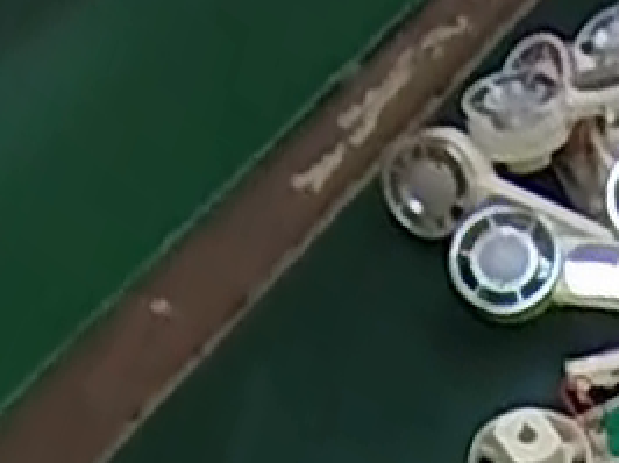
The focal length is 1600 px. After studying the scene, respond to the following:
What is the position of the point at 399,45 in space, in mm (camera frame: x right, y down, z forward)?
(40, -83, 708)

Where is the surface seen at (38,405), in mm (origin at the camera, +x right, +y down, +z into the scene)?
(-95, 61, 567)

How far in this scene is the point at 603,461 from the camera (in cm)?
50.4

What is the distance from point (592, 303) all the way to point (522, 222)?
37 millimetres

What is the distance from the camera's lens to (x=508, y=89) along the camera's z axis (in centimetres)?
59.9

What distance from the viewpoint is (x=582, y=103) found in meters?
0.58

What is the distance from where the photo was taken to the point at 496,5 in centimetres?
71.6

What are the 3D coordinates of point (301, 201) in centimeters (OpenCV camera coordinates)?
(-0.3, -1.2, 63.2)

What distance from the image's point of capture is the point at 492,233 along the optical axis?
0.55m

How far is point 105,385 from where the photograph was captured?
57.7cm

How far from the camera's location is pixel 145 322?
0.59 m

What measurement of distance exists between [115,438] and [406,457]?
0.10 meters

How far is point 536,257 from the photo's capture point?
0.55 meters

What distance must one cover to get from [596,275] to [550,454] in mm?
81

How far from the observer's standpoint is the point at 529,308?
55.5cm

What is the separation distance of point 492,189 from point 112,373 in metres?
0.15
